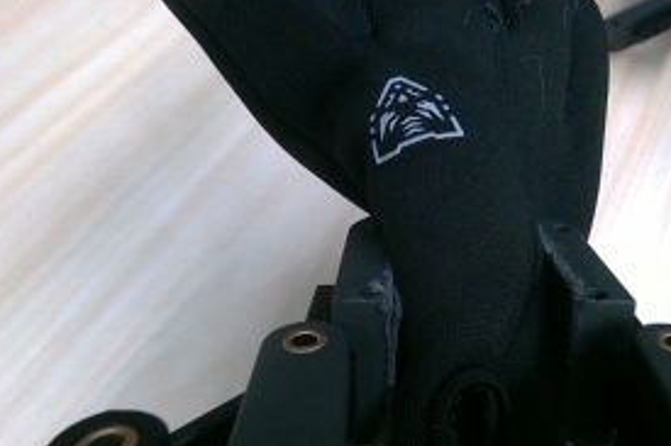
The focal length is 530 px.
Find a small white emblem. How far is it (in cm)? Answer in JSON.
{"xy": [416, 118], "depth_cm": 9.5}
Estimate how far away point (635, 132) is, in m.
0.277
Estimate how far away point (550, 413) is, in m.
0.083
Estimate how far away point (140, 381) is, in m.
0.189
